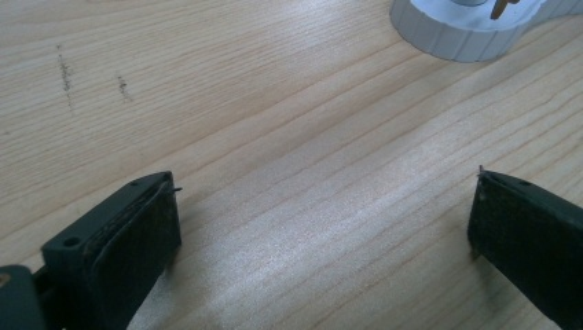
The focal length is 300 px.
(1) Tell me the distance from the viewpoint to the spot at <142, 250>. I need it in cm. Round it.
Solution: Approx. 7 centimeters.
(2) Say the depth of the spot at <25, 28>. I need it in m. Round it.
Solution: Approx. 0.14 meters.
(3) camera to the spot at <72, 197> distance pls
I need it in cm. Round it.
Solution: Approx. 10 centimeters.
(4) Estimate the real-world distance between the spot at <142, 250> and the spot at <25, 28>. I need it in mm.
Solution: Approx. 145 millimeters.
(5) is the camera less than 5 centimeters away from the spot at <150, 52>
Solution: Nope.
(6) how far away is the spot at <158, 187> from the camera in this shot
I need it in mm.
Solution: Approx. 75 millimeters.
